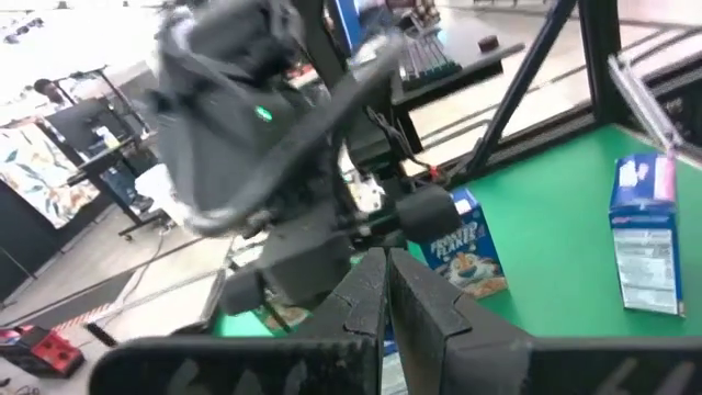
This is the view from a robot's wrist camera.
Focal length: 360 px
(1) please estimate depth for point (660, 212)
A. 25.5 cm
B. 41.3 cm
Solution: A
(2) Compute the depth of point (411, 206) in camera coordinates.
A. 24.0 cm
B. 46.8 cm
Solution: A
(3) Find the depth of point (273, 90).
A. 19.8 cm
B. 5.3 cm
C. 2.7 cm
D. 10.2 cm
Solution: A
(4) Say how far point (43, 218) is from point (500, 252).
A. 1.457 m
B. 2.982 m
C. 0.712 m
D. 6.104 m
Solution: D
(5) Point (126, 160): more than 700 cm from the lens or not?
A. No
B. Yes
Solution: A
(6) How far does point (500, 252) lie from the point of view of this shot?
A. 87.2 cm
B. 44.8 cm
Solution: B
